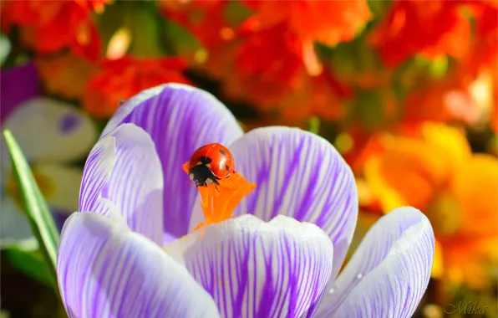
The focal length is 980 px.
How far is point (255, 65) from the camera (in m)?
0.212
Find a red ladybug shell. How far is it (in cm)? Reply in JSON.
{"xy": [216, 159], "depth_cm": 13.6}
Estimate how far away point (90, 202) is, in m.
0.136
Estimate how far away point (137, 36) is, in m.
0.213
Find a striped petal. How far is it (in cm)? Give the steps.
Pixel: (297, 183)
Endpoints: (236, 141), (354, 222)
Size in pixels = √((354 − 236)² + (222 − 141)²) = 143 px
Physical size ≈ 2.2 cm
Depth = focal length × physical size / size in pixels = 980 × 2.2 / 143 = 15.1 cm
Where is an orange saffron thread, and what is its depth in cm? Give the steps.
Pixel: (222, 197)
Endpoints: (194, 229), (246, 180)
Size in pixels = √((246 − 194)² + (229 − 180)²) = 71 px
Physical size ≈ 1.1 cm
Depth = focal length × physical size / size in pixels = 980 × 1.1 / 71 = 15.2 cm
